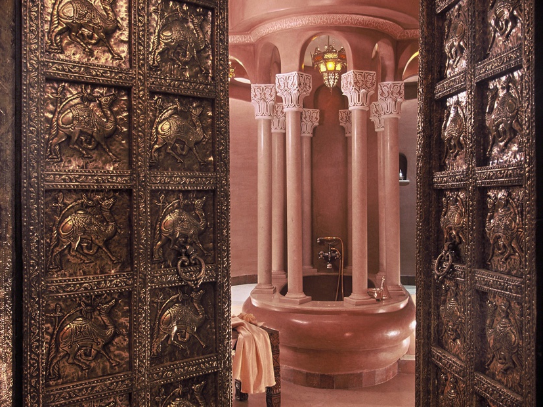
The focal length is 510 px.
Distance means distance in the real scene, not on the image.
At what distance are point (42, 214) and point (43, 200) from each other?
46mm

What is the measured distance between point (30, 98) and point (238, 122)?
26.4 ft

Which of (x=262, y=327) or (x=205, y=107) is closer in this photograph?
(x=205, y=107)

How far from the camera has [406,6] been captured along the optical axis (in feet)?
18.6

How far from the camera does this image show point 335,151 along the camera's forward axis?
27.5 feet

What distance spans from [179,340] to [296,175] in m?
4.11

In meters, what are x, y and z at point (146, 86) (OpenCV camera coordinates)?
(-0.44, -0.41, 1.80)

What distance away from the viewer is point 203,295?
1935mm

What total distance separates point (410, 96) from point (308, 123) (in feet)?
7.24

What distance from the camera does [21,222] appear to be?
1590 millimetres

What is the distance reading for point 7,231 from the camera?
1516 mm

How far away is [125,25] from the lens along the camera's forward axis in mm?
1785

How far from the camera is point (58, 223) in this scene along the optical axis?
5.50 feet

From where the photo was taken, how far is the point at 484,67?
180cm

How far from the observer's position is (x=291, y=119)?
19.6ft

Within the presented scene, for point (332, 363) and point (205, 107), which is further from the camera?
point (332, 363)

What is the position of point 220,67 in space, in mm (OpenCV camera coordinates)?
(-194, -521, 1954)

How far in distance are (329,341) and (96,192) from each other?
153 inches

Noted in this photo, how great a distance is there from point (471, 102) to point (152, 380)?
5.02ft

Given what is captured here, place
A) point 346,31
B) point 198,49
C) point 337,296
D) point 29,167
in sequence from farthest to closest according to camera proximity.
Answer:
point 337,296, point 346,31, point 198,49, point 29,167

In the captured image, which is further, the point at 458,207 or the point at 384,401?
the point at 384,401

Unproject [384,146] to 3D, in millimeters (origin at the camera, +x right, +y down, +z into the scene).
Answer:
(1492, -759, 6668)

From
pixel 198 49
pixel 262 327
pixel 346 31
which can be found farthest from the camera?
pixel 346 31
